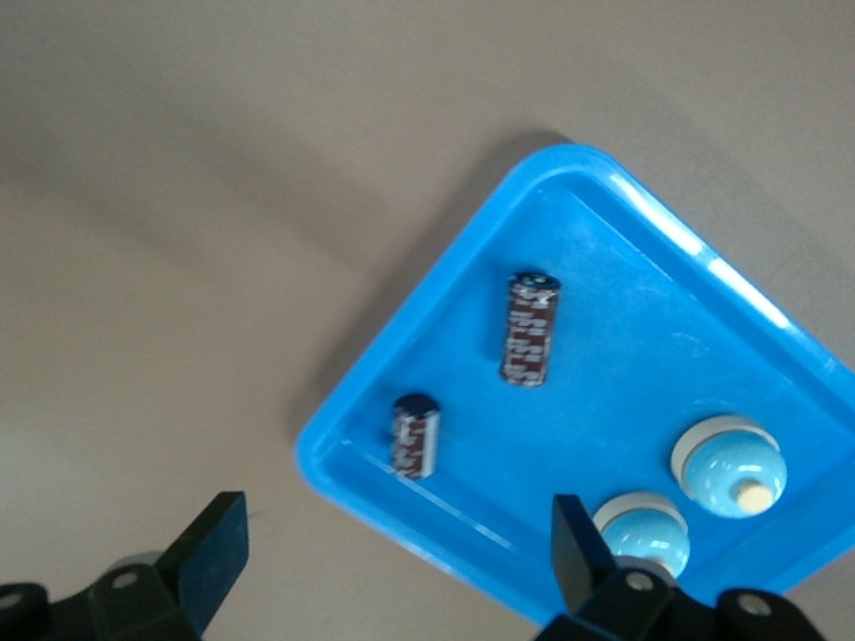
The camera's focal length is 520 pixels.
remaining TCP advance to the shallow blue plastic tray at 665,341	15 cm
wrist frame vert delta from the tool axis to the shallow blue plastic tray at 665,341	4 cm up
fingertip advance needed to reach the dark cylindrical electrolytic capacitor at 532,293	12 cm
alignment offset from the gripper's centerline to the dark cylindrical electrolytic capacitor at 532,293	6 cm to the right / 7 cm up
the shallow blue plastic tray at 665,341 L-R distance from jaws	15 cm to the right
